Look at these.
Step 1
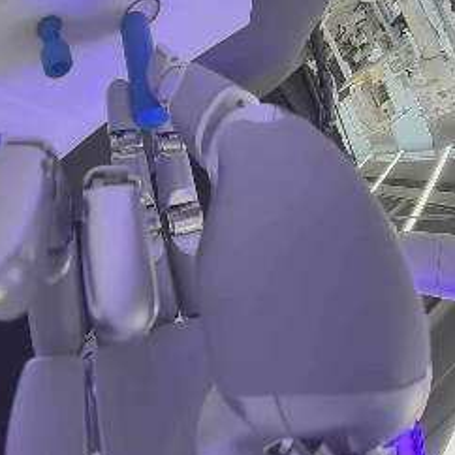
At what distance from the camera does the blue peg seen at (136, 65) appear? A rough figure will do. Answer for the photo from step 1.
11 centimetres

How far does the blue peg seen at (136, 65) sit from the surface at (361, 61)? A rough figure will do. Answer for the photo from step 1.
356 centimetres

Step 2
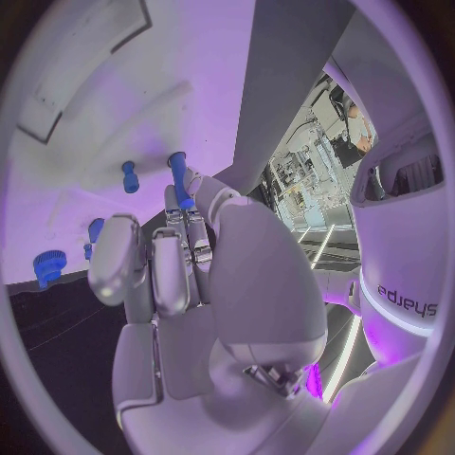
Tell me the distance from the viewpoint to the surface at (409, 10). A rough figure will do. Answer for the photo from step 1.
179 centimetres

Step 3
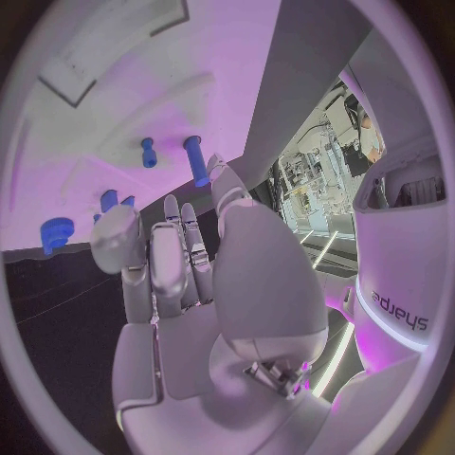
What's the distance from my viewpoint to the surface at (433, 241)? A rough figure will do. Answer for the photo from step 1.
36 centimetres

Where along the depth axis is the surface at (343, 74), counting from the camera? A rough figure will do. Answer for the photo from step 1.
255 centimetres

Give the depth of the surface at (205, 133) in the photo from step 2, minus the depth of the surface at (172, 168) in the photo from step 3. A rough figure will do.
-4 centimetres

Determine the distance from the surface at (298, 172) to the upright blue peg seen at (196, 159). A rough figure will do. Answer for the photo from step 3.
357 centimetres

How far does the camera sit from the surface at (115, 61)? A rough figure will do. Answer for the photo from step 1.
14 centimetres

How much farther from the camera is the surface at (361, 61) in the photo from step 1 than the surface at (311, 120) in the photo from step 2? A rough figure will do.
99 centimetres

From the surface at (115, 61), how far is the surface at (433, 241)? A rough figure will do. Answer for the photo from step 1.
50 centimetres

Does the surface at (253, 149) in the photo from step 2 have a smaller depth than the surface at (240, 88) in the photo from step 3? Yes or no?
no

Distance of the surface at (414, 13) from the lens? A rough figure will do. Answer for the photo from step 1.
178 centimetres

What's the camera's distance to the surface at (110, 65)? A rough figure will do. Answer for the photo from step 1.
14 centimetres

